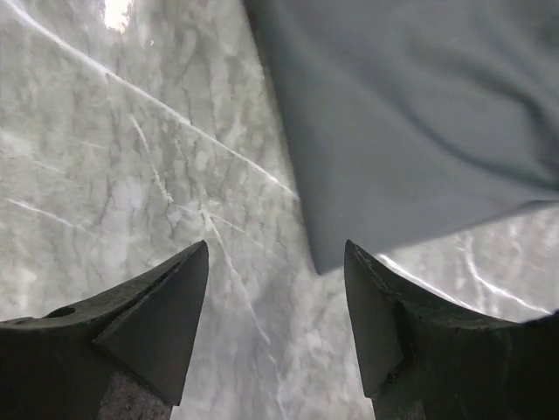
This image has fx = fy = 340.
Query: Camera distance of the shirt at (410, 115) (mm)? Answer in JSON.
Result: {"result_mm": 195}
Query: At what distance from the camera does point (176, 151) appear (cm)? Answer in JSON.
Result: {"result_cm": 17.4}
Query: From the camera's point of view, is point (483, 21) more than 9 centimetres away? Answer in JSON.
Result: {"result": true}
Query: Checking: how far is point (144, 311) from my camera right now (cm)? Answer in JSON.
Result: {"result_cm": 8.6}
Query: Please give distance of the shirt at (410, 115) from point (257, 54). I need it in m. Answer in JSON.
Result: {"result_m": 0.092}
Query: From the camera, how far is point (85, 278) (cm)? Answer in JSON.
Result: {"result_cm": 18.0}
